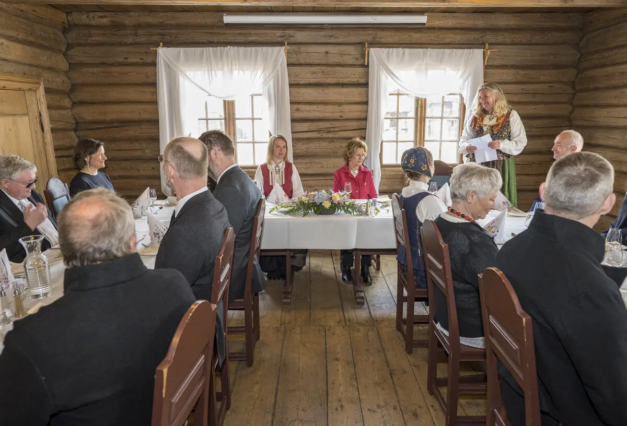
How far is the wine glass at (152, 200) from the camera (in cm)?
409.8
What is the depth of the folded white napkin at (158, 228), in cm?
274.8
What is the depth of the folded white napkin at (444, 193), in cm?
369.4
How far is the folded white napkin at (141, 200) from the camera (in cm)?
374.0
